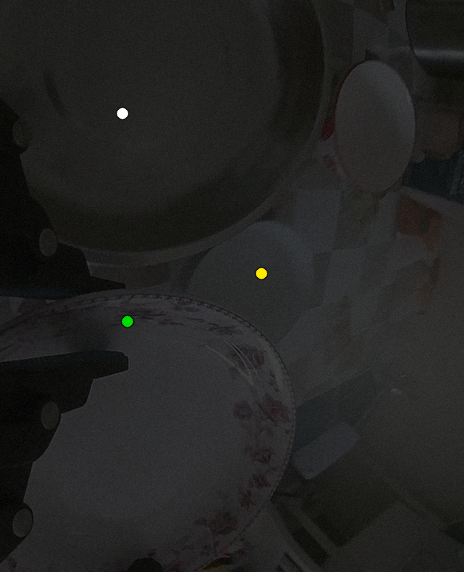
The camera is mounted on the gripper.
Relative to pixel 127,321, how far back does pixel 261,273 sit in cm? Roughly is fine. About 16 cm
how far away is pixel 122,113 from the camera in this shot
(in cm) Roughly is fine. About 18 cm
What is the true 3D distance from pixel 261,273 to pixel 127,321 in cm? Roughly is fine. About 18 cm
